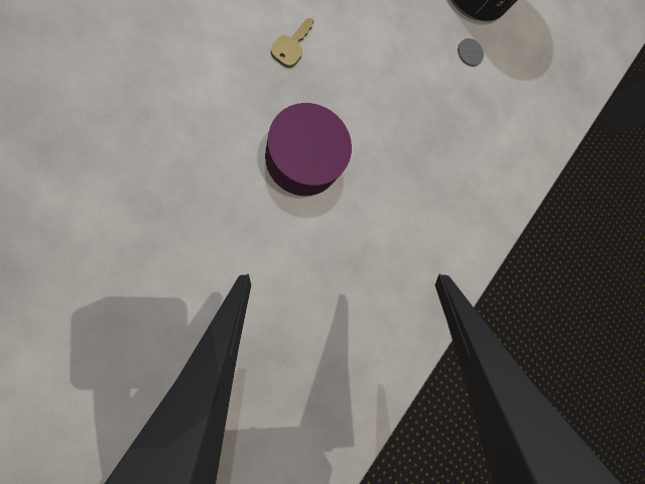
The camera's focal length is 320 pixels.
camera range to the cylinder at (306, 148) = 19.7 centimetres
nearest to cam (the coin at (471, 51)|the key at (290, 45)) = The key
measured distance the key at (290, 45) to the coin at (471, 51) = 15.3 centimetres
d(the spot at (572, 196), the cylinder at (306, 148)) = 162.0 centimetres
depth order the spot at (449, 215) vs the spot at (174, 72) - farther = The spot at (449, 215)
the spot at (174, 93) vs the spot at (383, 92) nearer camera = The spot at (174, 93)
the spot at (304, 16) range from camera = 23.7 centimetres
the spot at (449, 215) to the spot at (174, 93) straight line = 21.2 centimetres
